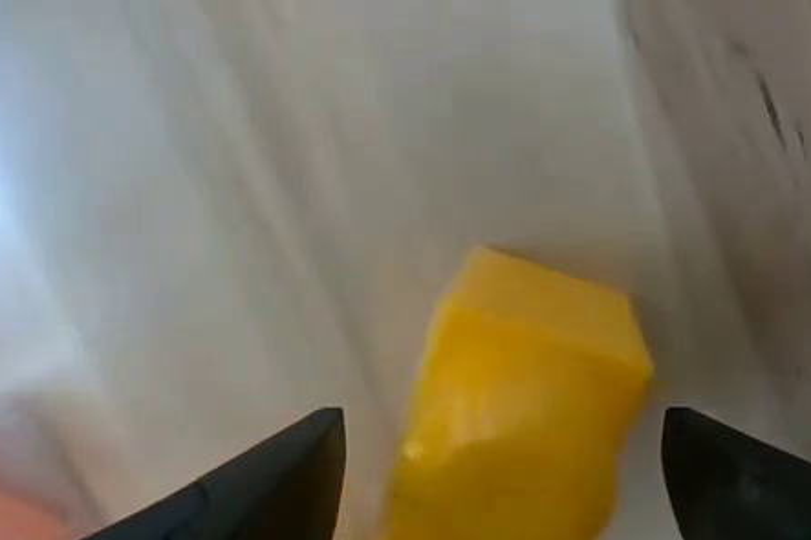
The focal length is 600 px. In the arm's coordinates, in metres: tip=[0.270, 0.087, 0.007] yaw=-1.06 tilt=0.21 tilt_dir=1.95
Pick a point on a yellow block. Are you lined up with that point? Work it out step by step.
Yellow block: pixel (517, 440)
Where the gripper would land: (510, 437)
Error right in the image: about 0.004 m
Error up in the image: about 0.011 m
Image right, in the arm's axes = (cos(yaw), sin(yaw)) = (cos(-1.06), sin(-1.06)) = (0.489, -0.872)
Image up, in the arm's axes = (-sin(yaw), cos(yaw)) = (0.872, 0.489)
Move = error right * image right + error up * image up = 0.004 * (0.489, -0.872) + 0.011 * (0.872, 0.489) = (0.012, 0.002) m
Target = tip + move = (0.270, 0.087) + (0.012, 0.002) = (0.282, 0.089) m
Distance to move = sqrt(0.012^2 + 0.002^2) = 0.012 m
Lined up (within 0.02 m)? 0.012 < 0.02, so yes
